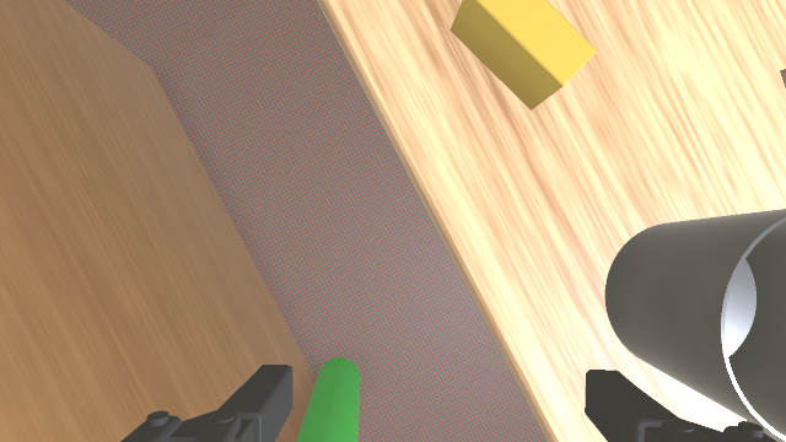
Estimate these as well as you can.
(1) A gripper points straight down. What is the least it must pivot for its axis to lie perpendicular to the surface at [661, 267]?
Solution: 87 degrees
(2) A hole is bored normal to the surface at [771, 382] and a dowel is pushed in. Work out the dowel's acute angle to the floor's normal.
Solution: 87 degrees
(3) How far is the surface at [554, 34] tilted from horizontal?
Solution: 0 degrees
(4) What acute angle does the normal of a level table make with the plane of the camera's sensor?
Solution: 87 degrees
